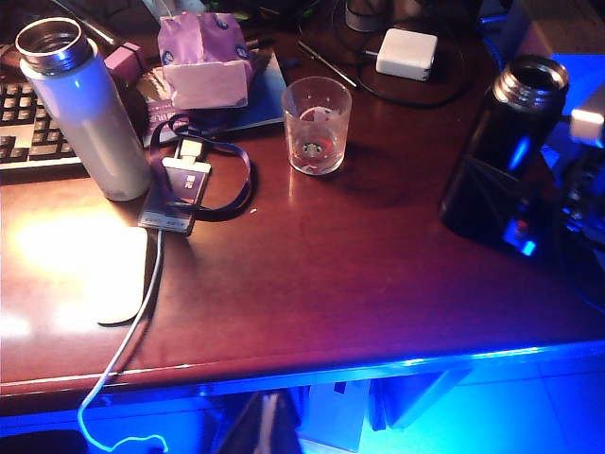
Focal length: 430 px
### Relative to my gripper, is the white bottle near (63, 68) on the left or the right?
Left

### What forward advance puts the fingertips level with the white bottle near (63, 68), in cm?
32.3 cm

